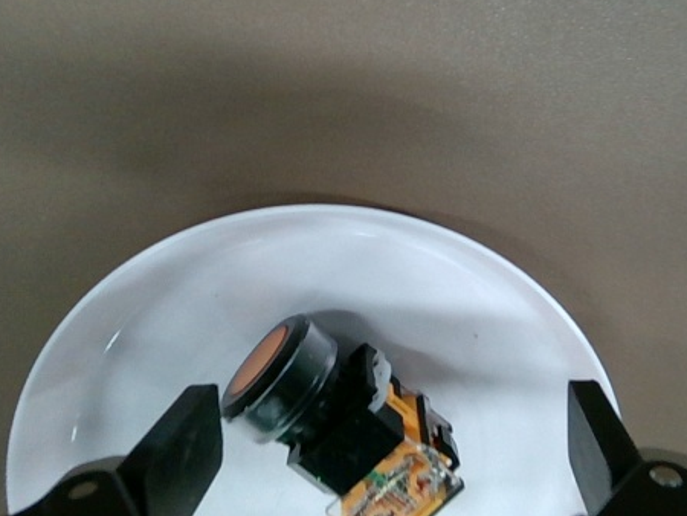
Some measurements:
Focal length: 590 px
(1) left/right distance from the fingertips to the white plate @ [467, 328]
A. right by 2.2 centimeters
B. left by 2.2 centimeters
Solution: A
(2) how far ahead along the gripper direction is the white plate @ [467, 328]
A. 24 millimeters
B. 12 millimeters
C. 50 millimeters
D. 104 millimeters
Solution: A
